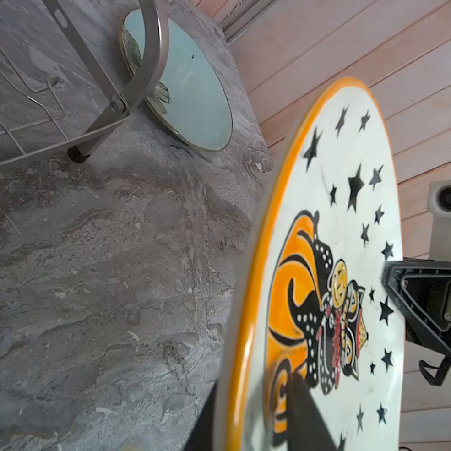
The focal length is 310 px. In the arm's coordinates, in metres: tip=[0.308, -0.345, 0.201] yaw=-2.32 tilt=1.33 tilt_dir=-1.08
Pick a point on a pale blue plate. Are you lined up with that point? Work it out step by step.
Pale blue plate: at (187, 101)
Where the gripper would land if it went straight down: (12, 435)
Offset right in the image ≈ 0.044 m
Offset up in the image ≈ 0.376 m
Image right, in the arm's axes = (cos(yaw), sin(yaw)) = (cos(-2.32), sin(-2.32)) = (-0.681, -0.732)
Image up, in the arm's axes = (-sin(yaw), cos(yaw)) = (0.732, -0.681)
Move = offset right * image right + offset up * image up = 0.044 * (-0.681, -0.732) + 0.376 * (0.732, -0.681) = (0.245, -0.288) m
New position = tip + move = (0.308, -0.345) + (0.245, -0.288) = (0.553, -0.633) m
Distance to move = sqrt(0.245^2 + (-0.288)^2) = 0.378 m
Lined up (within 0.02 m)? 0.378 >= 0.02, so no
